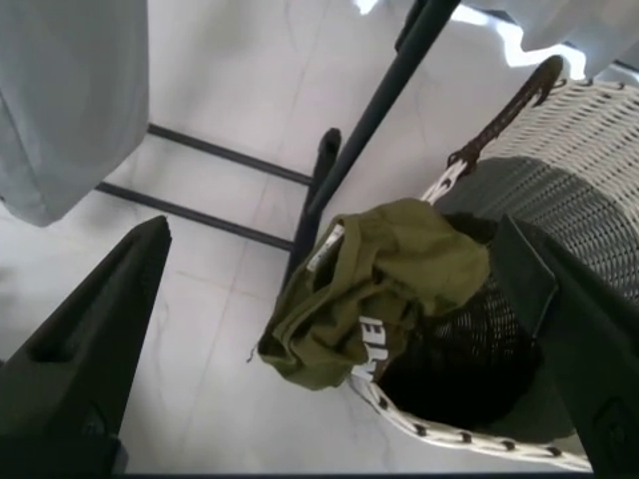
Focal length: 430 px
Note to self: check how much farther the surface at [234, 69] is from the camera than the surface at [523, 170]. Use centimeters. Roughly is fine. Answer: 29
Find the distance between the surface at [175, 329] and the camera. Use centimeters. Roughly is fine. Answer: 72
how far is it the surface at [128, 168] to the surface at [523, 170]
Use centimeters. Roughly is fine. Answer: 66
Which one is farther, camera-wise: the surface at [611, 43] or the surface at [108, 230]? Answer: surface at [611, 43]
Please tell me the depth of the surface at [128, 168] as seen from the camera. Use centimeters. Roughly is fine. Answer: 79
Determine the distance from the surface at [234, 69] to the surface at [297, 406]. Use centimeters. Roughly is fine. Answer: 69
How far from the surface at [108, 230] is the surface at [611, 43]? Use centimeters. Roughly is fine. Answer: 123
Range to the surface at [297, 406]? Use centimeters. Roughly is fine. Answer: 73
